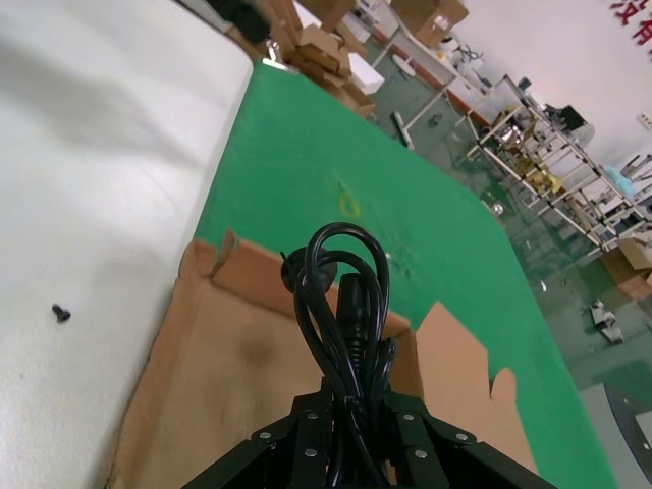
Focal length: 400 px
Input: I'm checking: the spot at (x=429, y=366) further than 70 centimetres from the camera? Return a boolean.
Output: False
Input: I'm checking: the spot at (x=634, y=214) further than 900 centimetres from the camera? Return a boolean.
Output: False
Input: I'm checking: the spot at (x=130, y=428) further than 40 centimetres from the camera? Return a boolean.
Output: False
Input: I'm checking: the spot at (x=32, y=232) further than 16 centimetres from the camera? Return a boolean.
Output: True
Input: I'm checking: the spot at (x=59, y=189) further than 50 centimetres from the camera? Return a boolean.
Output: False
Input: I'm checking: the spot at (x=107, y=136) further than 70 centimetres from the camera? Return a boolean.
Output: False
